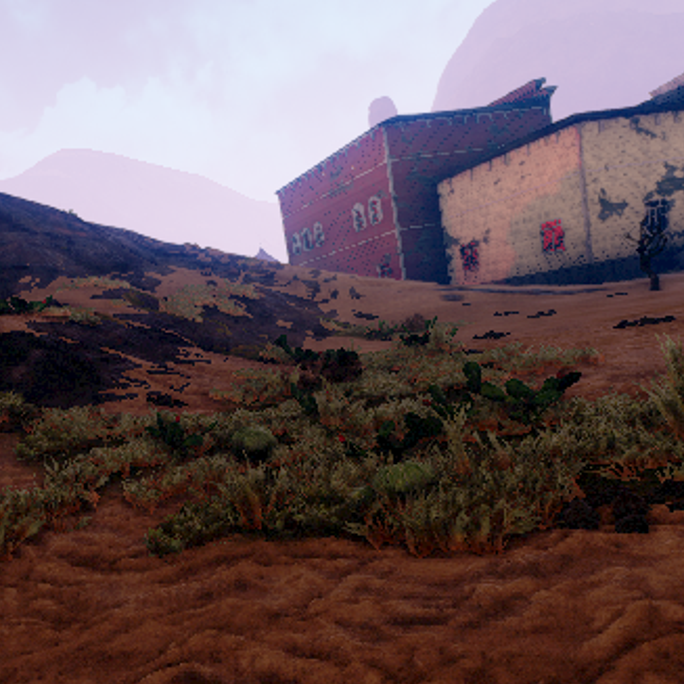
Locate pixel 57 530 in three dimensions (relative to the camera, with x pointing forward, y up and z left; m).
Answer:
(3.57, -1.09, 1.65)

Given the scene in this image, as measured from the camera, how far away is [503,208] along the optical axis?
124 feet

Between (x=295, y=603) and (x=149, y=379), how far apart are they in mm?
6788

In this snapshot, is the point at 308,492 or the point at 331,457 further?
the point at 331,457

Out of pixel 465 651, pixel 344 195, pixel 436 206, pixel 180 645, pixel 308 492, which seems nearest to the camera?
pixel 465 651

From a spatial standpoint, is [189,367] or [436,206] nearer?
[189,367]

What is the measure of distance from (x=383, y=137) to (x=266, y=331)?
28.3m

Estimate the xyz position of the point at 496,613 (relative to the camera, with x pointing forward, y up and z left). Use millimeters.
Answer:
(2251, -908, -500)

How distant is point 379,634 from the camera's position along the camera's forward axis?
216 cm

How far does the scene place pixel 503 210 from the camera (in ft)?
124

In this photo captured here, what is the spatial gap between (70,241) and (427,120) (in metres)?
27.7

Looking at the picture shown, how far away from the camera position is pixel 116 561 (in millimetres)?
3200

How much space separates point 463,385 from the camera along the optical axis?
7.46m

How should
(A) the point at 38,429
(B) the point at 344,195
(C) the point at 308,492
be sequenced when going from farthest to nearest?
1. (B) the point at 344,195
2. (A) the point at 38,429
3. (C) the point at 308,492

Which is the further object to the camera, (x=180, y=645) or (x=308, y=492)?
(x=308, y=492)

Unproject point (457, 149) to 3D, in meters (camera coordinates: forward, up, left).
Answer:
(44.61, 11.28, -6.43)

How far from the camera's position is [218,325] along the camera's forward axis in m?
15.3

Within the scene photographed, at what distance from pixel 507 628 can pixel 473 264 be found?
4185 cm

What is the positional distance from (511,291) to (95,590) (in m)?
23.7

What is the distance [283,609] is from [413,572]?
21.6 inches

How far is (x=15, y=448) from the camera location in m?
5.44

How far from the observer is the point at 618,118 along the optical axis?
34326 mm

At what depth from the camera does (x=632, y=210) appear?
34.7 m
